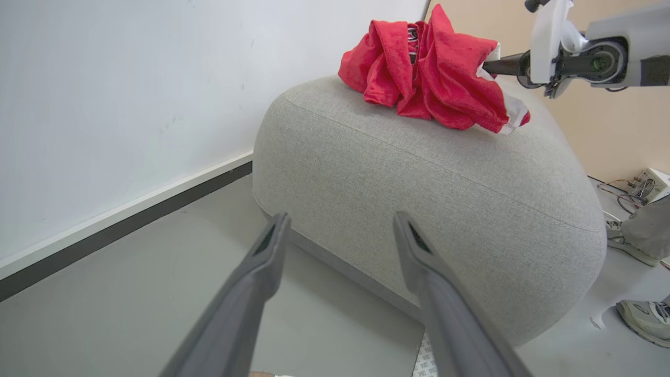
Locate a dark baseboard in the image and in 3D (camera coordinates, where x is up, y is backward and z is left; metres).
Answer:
(131, 220), at (-0.041, -0.512, 0.419)

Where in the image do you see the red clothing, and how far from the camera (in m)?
(434, 73), 0.336 m

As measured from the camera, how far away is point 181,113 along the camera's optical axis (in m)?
0.509

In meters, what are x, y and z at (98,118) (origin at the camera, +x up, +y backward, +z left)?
(0.132, -0.391, 0.380)

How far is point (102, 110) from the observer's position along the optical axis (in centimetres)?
39.1

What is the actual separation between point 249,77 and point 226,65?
3.03 inches

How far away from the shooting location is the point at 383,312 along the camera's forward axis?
50.3 centimetres

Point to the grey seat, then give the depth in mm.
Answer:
(418, 199), 338 mm

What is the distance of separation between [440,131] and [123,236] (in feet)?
2.072

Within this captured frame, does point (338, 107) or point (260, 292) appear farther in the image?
point (338, 107)

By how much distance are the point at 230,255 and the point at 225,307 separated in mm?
516

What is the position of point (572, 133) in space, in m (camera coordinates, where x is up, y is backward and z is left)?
(0.335, -1.209, -1.173)

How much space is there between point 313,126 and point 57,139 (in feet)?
1.257

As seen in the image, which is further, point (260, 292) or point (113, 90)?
point (113, 90)

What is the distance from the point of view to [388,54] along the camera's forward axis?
0.345 m

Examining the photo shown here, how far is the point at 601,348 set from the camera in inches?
21.03

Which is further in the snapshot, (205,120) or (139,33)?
(205,120)

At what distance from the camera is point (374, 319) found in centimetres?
49.0

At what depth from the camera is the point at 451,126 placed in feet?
1.190

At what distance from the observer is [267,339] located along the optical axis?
420 mm
